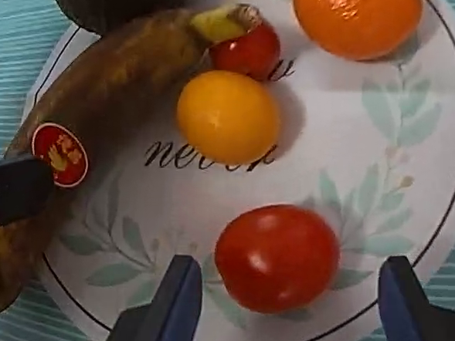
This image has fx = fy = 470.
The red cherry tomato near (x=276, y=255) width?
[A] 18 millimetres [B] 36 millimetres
B
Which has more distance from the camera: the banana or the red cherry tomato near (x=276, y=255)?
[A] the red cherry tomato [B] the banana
B
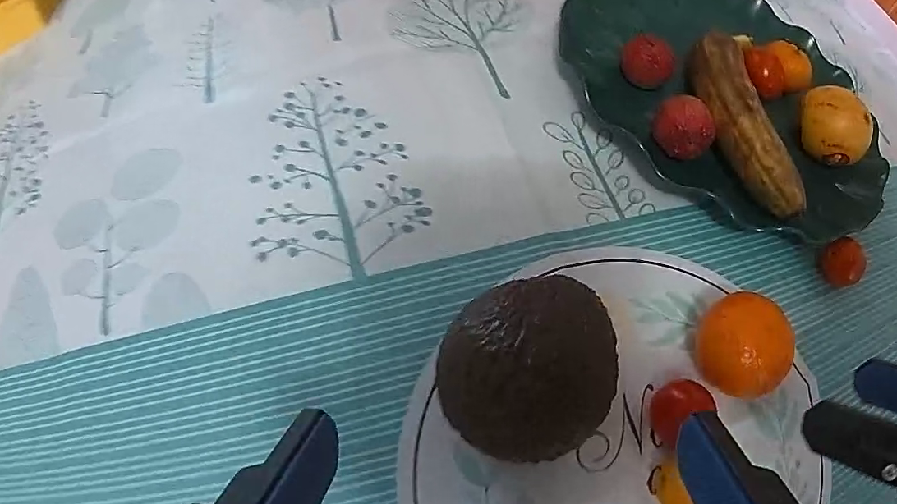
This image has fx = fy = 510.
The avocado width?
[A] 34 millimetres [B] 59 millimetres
B
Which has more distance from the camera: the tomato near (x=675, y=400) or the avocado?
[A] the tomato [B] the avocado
A
